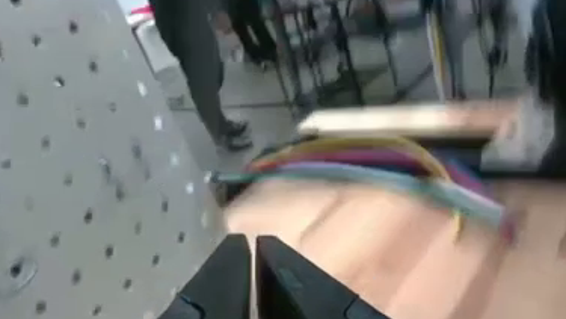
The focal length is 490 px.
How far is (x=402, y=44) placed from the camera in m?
3.636

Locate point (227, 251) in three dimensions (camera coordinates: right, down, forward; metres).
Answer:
(-0.011, 0.018, 0.095)

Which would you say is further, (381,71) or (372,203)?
(381,71)

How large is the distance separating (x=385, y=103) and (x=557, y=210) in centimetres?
290.6

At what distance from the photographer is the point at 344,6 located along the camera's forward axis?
330.7 cm

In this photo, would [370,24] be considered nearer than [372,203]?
No

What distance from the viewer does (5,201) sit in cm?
23.0

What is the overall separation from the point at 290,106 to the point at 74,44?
3.536m

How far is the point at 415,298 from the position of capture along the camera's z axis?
0.391 m

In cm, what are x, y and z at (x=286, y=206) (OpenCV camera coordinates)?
(0.2, 5.5, 58.2)

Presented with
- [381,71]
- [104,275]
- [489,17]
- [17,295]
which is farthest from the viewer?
[381,71]

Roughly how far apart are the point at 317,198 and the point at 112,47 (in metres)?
0.341

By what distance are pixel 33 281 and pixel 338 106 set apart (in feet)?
10.588

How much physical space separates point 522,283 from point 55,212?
0.324 metres

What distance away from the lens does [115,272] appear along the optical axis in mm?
274

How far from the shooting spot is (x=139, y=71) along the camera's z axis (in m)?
0.299

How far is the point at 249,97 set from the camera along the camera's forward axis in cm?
421.9

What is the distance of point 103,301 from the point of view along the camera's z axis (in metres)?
0.267

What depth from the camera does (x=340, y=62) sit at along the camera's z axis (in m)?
3.662

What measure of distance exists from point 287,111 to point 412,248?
10.915ft

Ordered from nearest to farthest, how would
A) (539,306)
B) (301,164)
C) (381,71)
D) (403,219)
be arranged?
(539,306) < (403,219) < (301,164) < (381,71)

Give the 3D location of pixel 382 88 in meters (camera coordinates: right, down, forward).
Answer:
(0.647, -0.472, 3.411)
